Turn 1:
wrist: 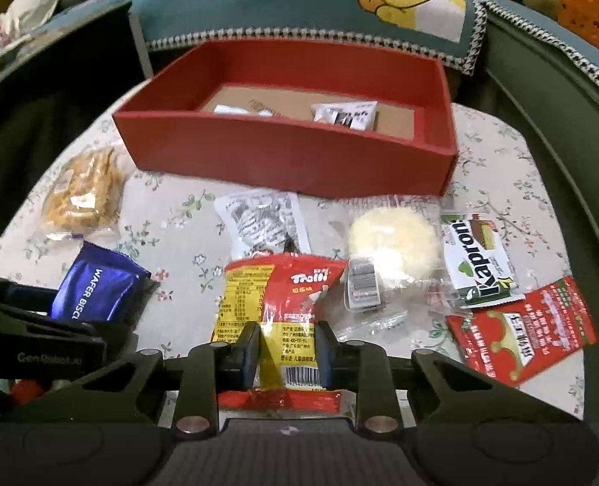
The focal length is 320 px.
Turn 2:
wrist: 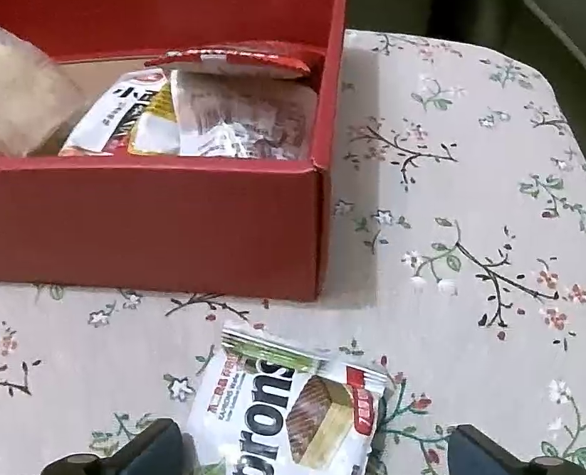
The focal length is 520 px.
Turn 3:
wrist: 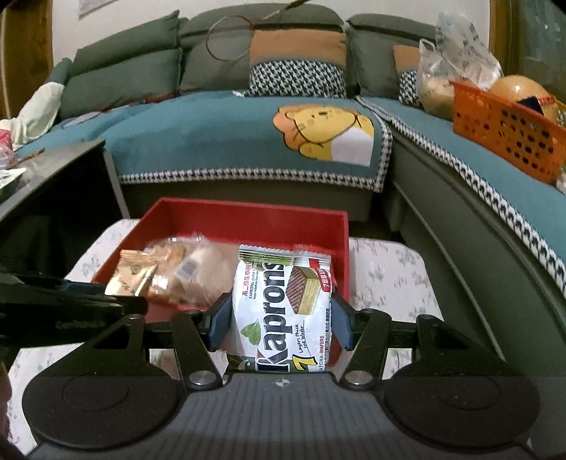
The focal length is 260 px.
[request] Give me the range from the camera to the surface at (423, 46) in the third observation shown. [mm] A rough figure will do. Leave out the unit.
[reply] 610
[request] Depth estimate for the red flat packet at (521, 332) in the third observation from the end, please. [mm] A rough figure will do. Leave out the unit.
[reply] 168
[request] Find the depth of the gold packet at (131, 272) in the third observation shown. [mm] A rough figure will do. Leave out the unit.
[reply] 196
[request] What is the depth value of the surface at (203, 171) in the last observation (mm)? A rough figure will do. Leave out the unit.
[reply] 574
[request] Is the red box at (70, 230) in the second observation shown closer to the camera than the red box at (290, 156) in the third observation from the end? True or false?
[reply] True
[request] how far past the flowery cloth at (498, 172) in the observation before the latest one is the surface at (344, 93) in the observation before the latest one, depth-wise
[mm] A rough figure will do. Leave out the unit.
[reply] 40
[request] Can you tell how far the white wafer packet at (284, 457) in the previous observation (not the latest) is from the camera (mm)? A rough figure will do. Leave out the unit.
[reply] 146
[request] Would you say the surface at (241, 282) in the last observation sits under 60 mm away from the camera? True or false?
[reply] False
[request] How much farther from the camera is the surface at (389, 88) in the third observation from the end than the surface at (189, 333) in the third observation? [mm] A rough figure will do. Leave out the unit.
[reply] 251
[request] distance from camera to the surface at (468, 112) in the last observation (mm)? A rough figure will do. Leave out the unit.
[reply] 393
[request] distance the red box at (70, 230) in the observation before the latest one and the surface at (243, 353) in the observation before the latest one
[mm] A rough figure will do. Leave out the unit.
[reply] 75
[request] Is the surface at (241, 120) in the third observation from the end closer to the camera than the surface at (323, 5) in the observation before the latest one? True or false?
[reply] True
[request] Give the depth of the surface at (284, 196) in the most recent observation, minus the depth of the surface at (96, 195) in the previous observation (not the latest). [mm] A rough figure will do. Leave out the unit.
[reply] 462
